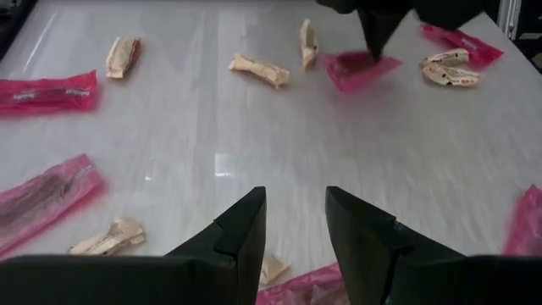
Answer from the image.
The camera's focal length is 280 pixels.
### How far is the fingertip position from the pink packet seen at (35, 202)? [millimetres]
264 millimetres away.

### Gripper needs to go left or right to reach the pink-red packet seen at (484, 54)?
It's right for the pink-red packet seen at (484, 54).

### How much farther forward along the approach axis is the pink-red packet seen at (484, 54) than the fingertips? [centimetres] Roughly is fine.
About 32 centimetres along the axis.

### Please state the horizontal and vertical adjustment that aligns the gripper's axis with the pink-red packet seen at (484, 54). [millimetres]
It's 290 millimetres to the right and 58 millimetres up in the gripper's frame.

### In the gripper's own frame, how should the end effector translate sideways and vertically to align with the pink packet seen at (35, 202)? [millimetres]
The in-plane displacement from the gripper axis to the pink packet seen at (35, 202) amounts to 226 millimetres to the left and 69 millimetres down.

